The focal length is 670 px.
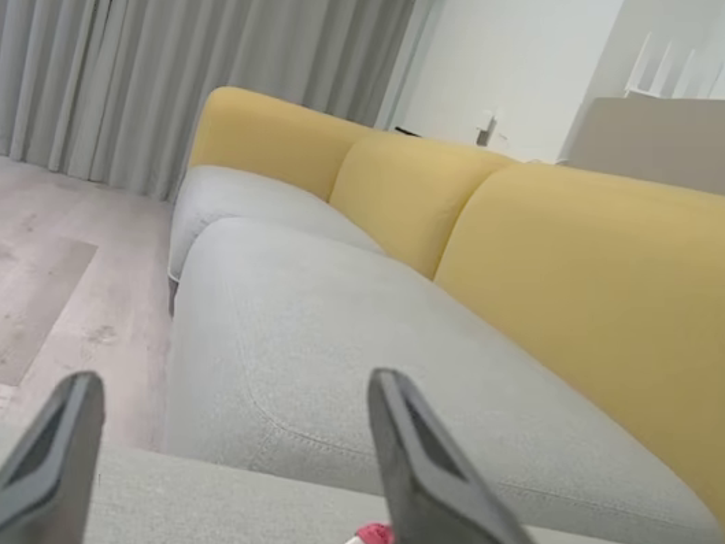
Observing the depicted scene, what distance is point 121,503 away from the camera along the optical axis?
1.067ft

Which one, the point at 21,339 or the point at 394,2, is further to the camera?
the point at 394,2

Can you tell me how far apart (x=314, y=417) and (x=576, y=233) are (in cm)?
80.3

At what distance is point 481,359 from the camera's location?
3.022 feet

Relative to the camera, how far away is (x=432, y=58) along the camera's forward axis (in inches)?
125.77

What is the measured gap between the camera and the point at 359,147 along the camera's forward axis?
2711 millimetres

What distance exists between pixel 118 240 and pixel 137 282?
0.505m

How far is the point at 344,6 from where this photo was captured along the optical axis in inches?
141.59

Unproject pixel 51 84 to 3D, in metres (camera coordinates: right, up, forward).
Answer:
(-1.573, 0.970, 3.275)

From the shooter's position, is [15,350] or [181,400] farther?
[15,350]

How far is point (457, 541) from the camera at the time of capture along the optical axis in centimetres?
7.7

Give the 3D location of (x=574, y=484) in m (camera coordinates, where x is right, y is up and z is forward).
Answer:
(0.205, -0.209, 0.687)

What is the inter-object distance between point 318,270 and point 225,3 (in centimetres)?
273.5

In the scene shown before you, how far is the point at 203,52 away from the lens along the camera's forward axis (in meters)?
3.449

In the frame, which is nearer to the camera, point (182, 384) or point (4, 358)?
point (182, 384)

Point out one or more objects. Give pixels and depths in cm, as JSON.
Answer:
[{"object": "yellow backrest", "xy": [722, 298], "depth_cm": 93.7}]

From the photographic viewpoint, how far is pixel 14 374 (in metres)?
1.148

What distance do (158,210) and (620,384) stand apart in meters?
2.616
